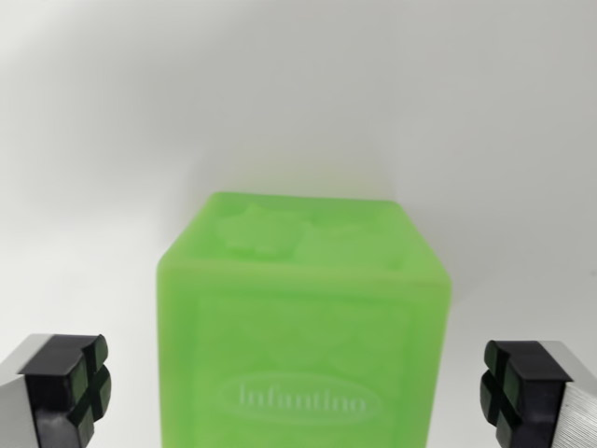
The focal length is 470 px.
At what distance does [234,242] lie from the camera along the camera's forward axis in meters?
0.094

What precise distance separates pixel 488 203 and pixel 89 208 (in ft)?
0.373

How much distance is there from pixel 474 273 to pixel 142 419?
0.382 feet

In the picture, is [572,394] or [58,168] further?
[58,168]

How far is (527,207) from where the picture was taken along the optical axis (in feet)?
0.443

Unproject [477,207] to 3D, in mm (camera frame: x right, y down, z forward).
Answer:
(49, -5, 135)

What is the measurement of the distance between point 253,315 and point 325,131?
0.201ft

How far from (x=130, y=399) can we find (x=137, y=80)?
0.100 metres

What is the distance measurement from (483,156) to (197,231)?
0.082 meters

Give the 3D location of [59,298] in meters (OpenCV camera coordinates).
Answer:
(-0.075, 0.022, 0.144)

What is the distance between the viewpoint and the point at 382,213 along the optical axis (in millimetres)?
124

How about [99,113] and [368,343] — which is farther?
[99,113]

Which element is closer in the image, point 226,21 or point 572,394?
point 572,394

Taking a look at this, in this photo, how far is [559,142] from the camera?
0.130m

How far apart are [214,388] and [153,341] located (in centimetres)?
6.5

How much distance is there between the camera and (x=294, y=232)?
10.5 centimetres

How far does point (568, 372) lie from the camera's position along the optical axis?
0.092m

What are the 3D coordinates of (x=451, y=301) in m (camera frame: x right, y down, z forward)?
(0.044, 0.023, 0.144)

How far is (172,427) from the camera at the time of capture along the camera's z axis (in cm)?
9.4

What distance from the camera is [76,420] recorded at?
0.092 meters

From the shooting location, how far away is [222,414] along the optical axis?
93 millimetres
